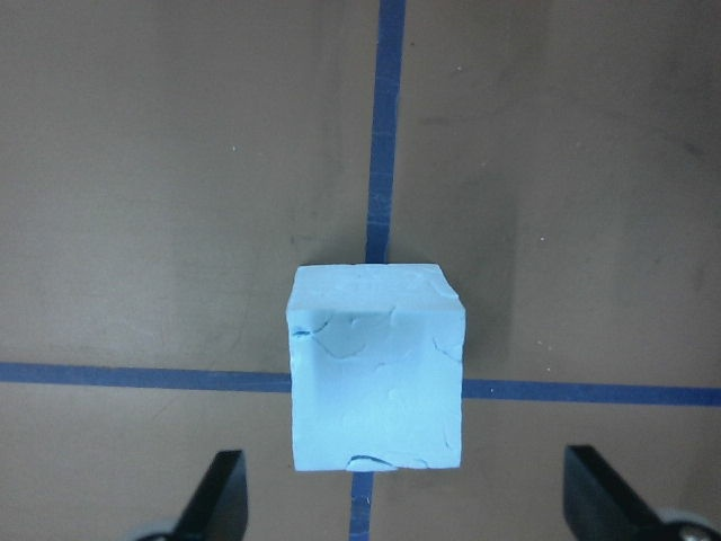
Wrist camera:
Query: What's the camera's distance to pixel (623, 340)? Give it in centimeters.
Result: 23.9
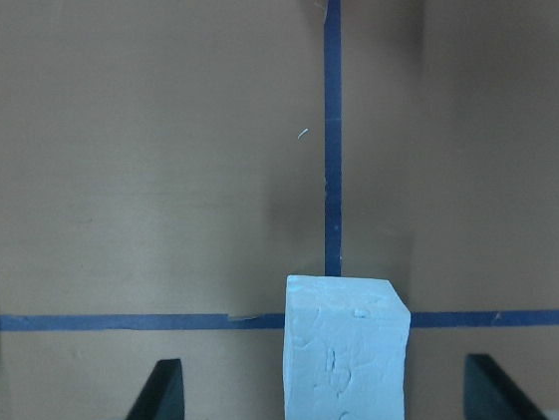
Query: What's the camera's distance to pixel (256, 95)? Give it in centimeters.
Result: 28.0
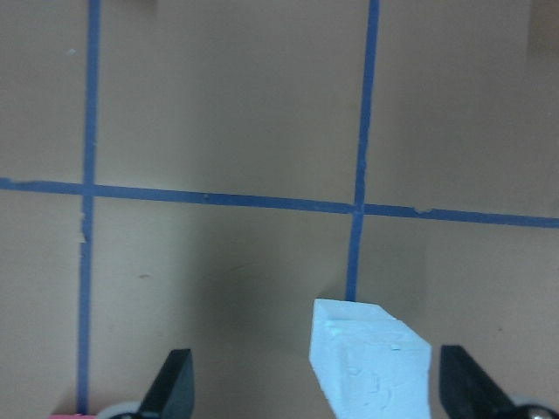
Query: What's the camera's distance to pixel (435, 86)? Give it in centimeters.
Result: 40.4
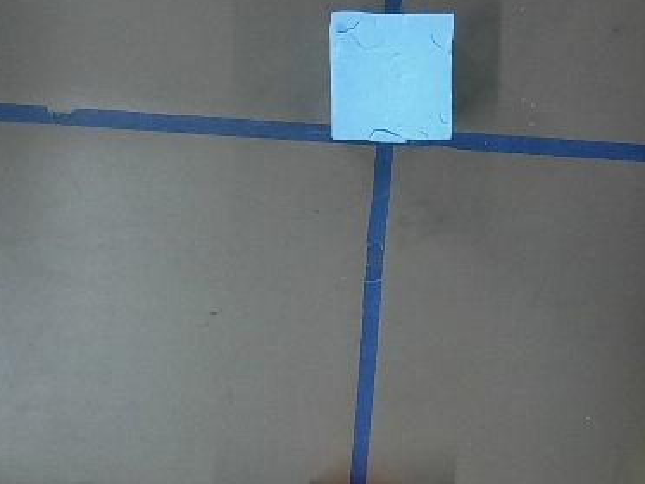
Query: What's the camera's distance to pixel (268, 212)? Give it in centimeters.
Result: 46.4
